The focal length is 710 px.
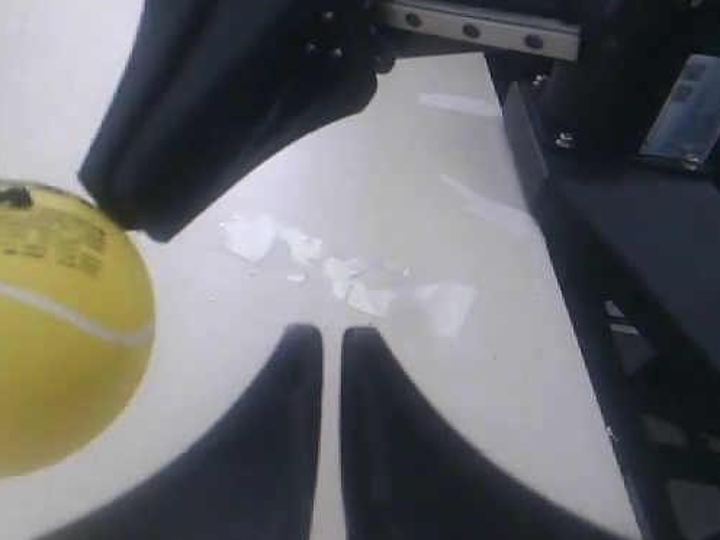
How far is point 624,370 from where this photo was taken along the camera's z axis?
0.30 metres

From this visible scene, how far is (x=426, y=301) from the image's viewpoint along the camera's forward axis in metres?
0.31

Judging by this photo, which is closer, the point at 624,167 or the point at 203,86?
the point at 203,86

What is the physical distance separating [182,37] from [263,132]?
31 millimetres

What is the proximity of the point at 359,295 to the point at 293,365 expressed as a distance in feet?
0.66

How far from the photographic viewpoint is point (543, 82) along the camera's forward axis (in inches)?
16.94

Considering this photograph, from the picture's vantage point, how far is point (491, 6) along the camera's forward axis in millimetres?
167

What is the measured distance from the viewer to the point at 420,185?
1.230 ft

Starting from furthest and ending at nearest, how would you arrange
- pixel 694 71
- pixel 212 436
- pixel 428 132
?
pixel 428 132
pixel 694 71
pixel 212 436

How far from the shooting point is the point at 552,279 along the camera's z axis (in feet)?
1.10

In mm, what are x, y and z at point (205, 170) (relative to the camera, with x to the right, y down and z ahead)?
(-34, -22, 154)

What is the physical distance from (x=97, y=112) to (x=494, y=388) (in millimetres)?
243

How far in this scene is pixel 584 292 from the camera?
33.6 cm

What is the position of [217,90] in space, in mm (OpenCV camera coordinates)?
(-30, -37, 146)

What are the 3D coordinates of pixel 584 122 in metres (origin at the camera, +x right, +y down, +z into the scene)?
(0.119, -0.078, 0.378)

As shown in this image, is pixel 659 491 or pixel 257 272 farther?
pixel 257 272

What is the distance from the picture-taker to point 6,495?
21.1 cm

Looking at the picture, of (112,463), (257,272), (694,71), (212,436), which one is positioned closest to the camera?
(212,436)

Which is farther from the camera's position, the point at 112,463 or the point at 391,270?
the point at 391,270

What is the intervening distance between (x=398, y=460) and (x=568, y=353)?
24.0 cm

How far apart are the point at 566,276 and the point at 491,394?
0.09 meters

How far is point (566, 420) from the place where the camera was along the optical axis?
274mm
